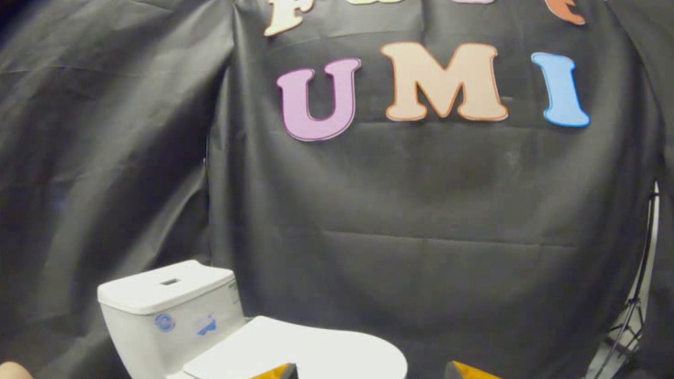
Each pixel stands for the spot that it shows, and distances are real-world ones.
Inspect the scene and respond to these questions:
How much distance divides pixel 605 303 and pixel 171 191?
1465 mm

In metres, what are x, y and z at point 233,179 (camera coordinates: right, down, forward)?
(-0.333, -0.049, 0.902)

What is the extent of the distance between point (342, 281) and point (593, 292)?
0.794 metres

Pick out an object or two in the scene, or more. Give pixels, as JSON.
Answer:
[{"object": "tripod", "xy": [624, 332]}, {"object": "toilet", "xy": [313, 363]}]

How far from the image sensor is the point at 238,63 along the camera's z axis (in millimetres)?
924

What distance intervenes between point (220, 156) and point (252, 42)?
1.694 feet

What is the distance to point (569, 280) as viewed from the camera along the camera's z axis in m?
0.604

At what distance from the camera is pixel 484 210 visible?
27.24 inches

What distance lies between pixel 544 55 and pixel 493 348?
1.063 metres

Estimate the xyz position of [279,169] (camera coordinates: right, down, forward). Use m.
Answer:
(-0.170, -0.073, 0.858)

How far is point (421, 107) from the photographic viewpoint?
74.4cm

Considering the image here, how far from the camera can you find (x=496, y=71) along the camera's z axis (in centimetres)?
68.9

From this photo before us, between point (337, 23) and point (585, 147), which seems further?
point (337, 23)

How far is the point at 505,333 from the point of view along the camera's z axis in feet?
2.127

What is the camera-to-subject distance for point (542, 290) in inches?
24.70

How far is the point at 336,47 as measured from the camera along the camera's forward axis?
829mm
